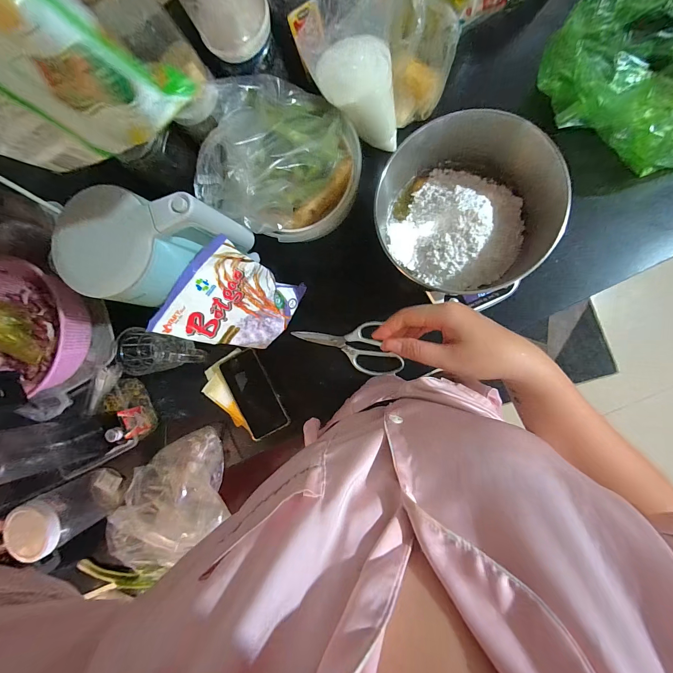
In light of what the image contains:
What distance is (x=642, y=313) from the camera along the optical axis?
1178 millimetres

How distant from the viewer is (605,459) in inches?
10.79

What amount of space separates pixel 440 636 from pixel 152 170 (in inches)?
25.74

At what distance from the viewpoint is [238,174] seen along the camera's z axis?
42.5 centimetres

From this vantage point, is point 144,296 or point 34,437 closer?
point 144,296

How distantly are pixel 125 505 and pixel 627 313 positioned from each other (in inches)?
66.71

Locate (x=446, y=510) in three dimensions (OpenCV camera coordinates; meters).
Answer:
(0.070, 0.110, 0.199)

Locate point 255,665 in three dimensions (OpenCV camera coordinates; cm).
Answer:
(-3.8, 15.6, 15.0)

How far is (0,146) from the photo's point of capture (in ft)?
0.725

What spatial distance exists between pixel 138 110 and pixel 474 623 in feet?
1.163

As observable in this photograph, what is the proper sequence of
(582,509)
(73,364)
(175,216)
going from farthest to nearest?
(73,364) > (175,216) > (582,509)

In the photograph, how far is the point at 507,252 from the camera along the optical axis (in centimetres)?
45.4

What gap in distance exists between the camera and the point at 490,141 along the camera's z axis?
40.2 cm

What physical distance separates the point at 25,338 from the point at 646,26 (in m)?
1.078

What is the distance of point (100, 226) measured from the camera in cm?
34.9

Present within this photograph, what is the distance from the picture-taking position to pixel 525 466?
20.1cm

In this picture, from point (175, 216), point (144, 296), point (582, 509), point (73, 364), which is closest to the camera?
point (582, 509)

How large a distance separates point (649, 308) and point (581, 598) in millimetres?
1494

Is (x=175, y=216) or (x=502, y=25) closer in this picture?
(x=175, y=216)

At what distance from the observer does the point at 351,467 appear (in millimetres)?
223

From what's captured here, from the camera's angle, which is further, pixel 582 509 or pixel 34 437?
pixel 34 437

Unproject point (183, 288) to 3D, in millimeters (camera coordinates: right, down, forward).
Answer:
(-203, -65, 417)

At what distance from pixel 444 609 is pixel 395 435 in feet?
0.354
